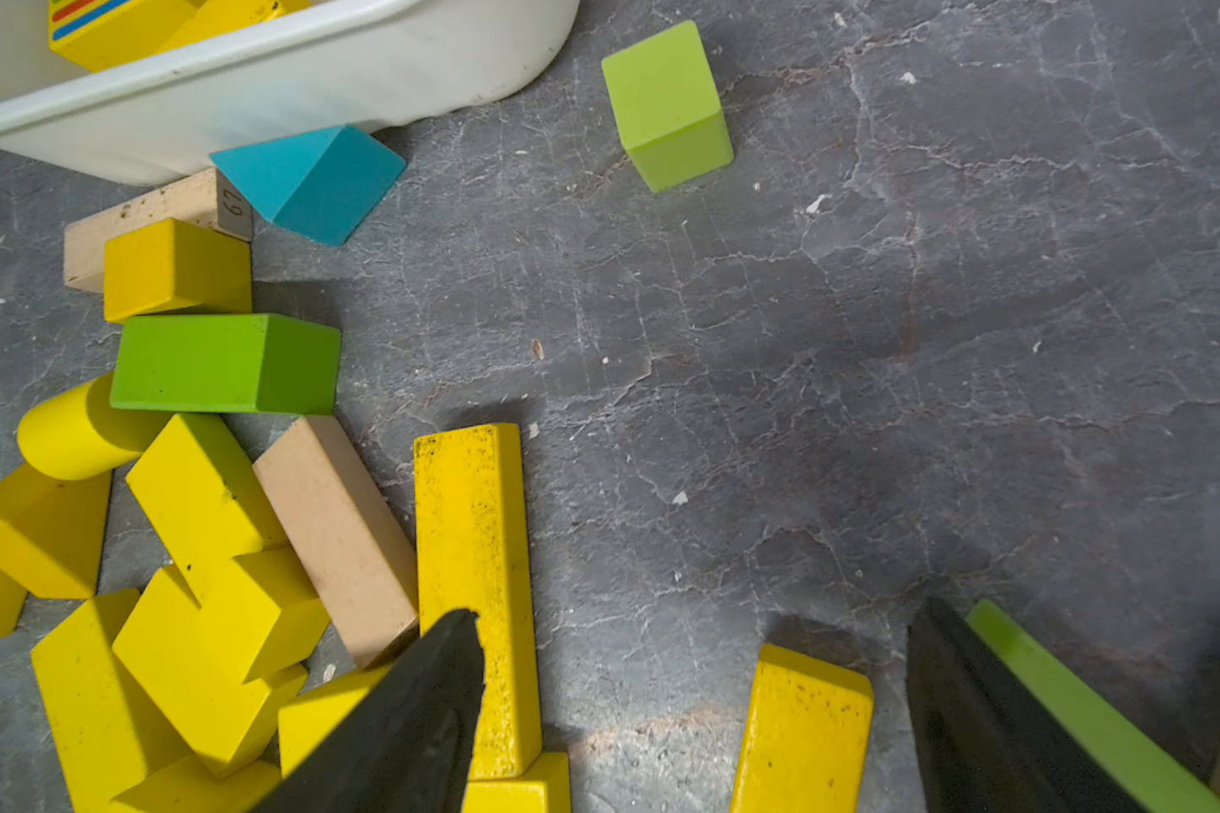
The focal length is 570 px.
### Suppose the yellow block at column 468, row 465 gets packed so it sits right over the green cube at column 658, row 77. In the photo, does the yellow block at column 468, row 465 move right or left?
right

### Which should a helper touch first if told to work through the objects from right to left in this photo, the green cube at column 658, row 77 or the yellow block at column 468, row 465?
the green cube

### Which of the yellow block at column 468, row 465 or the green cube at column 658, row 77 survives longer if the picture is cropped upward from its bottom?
the green cube

